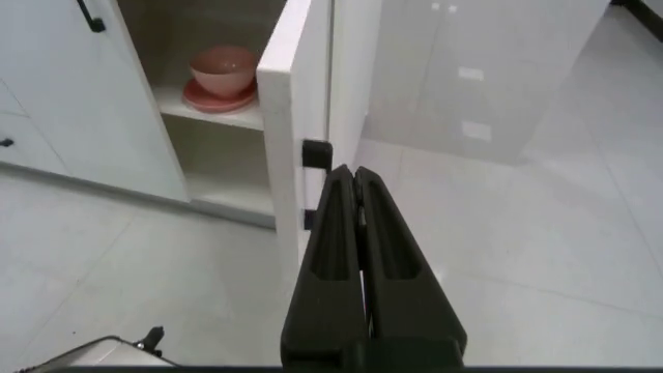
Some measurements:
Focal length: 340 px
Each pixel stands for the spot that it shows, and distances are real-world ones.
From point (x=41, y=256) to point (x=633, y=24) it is 109 inches.
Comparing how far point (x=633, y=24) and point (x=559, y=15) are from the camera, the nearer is point (x=559, y=15).
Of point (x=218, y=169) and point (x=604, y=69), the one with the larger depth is point (x=604, y=69).
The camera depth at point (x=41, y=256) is 37 inches.
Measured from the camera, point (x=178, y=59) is 34 inches away.
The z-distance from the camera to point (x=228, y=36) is 37 inches.
